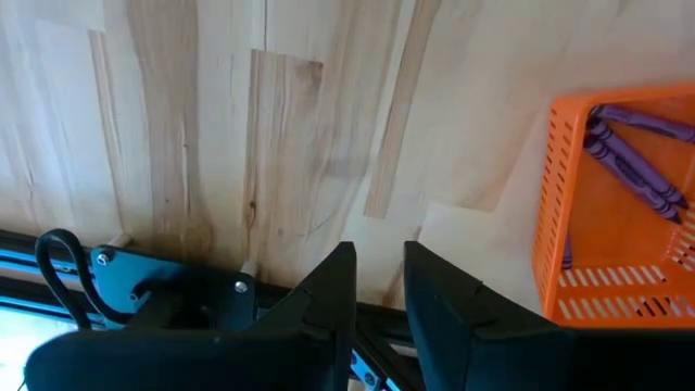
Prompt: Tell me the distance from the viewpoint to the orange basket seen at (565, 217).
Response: 0.180 m

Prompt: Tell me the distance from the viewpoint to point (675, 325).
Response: 0.214 m

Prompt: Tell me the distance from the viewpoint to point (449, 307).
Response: 0.068 m

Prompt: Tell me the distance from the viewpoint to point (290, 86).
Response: 0.215 m

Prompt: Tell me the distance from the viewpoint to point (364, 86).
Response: 0.211 m

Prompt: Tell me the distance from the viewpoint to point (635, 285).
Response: 0.239 m

